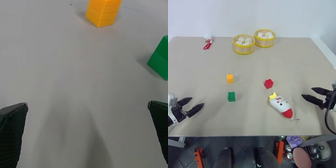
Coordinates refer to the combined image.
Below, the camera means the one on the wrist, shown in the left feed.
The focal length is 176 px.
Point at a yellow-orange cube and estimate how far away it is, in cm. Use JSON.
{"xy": [103, 9], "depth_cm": 22.0}
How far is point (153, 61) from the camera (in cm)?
20.0
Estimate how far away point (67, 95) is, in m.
0.16
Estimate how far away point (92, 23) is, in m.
0.25
